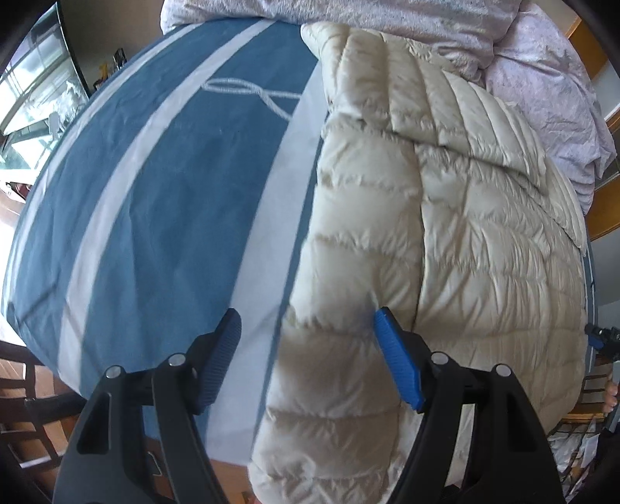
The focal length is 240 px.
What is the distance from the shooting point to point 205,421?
0.105 meters

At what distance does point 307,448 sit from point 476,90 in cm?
38.6

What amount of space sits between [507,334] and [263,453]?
183mm

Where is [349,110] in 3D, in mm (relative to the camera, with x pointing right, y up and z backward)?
(29, 103, -149)

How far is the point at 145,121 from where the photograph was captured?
0.523 feet

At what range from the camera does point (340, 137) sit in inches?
5.89

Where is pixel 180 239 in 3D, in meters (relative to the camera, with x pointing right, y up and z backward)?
(-0.080, 0.009, -0.134)

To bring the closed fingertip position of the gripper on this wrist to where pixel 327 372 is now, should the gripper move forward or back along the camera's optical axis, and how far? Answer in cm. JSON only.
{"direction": "back", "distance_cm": 2.8}

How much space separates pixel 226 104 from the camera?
0.177 metres

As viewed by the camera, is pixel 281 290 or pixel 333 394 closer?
pixel 333 394

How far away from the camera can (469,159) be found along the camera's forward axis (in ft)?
0.570

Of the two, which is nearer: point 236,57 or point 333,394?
point 333,394

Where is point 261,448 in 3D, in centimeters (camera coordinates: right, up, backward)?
(-2.4, -10.0, -9.1)

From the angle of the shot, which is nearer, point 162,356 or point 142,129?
point 162,356

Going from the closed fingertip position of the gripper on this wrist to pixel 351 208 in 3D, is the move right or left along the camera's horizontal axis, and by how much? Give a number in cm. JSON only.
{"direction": "right", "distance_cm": 2.4}

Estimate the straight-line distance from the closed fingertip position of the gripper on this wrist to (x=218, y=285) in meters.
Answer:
0.054

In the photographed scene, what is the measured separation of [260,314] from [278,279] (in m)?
0.023

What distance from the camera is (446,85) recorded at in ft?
0.611

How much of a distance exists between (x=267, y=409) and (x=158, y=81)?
12.62 inches

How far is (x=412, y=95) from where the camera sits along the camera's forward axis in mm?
163

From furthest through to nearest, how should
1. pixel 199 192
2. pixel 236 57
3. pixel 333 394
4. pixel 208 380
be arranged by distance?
pixel 236 57 > pixel 199 192 > pixel 333 394 > pixel 208 380

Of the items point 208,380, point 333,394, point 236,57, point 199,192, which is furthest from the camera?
point 236,57

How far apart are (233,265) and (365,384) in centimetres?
9.8

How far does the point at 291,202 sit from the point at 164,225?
0.283 feet

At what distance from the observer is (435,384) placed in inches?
2.44

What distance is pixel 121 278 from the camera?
11.8 cm

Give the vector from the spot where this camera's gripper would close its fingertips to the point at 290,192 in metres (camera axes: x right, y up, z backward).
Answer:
(-0.012, 0.076, -0.029)
